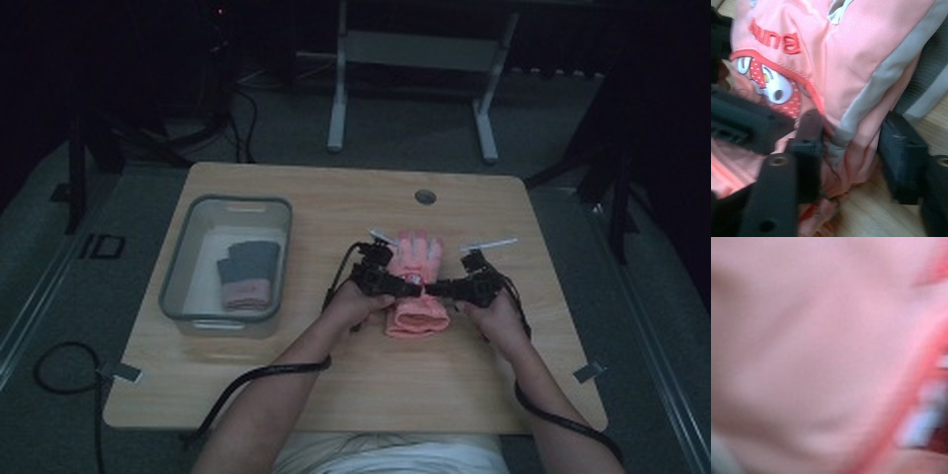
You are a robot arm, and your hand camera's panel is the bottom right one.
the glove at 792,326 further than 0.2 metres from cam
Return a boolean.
false
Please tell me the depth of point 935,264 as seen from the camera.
0.084 metres
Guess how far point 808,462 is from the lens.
0.072 metres
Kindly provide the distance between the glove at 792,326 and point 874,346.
0.015 metres
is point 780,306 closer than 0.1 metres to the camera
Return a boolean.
true
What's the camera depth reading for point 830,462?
0.072 metres
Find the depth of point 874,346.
0.075 metres
